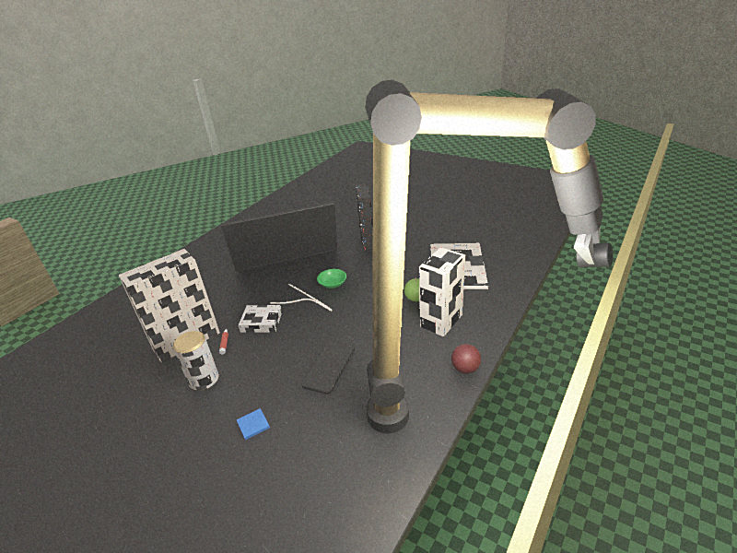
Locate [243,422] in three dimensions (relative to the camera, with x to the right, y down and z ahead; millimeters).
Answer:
(-251, 294, 961)

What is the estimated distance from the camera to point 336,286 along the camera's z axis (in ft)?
4.257

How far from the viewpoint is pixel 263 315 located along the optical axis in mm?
1205

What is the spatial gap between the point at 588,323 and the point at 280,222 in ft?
4.703

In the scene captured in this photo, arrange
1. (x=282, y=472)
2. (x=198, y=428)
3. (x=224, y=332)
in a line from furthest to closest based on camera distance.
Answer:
(x=224, y=332) → (x=198, y=428) → (x=282, y=472)

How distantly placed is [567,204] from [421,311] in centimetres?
49.7

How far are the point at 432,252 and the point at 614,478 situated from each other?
0.903 m

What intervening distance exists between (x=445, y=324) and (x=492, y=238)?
0.469 meters

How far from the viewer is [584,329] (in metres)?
2.018

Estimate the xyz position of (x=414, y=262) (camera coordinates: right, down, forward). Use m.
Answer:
(0.133, -0.042, 1.395)

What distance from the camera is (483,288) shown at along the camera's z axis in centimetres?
126.7

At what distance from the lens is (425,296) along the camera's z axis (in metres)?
1.098

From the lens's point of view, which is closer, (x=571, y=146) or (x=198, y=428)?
(x=571, y=146)

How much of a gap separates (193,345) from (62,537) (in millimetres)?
382

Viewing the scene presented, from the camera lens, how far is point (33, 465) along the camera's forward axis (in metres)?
0.922

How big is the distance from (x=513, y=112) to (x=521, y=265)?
789 millimetres

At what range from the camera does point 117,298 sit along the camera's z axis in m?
1.356

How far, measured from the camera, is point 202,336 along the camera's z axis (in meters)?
1.008

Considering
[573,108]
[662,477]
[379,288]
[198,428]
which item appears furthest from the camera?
[662,477]

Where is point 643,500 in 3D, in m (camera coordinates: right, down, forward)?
(0.815, 0.662, 1.416)

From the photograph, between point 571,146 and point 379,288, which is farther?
point 379,288

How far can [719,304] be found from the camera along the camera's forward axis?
2.083m

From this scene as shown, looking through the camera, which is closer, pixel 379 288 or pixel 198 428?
pixel 379 288
